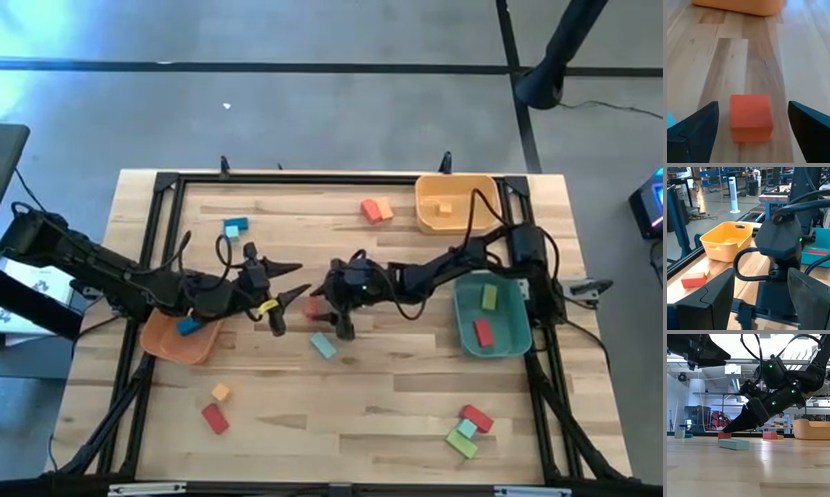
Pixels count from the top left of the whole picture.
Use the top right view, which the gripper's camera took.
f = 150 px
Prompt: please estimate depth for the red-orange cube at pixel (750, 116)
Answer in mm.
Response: around 107 millimeters

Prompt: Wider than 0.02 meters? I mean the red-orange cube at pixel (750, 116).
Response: yes

